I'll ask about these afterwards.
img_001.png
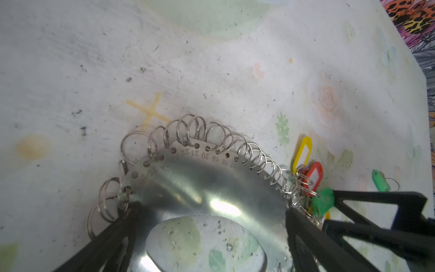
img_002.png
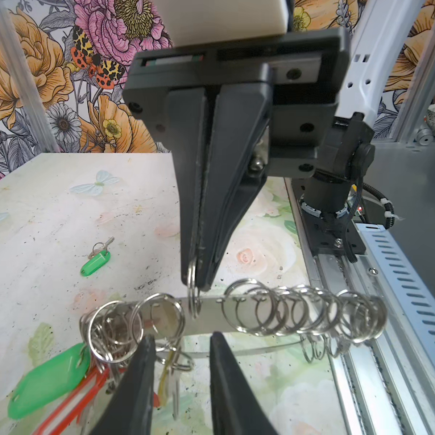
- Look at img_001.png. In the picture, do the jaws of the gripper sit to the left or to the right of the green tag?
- Left
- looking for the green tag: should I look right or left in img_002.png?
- Left
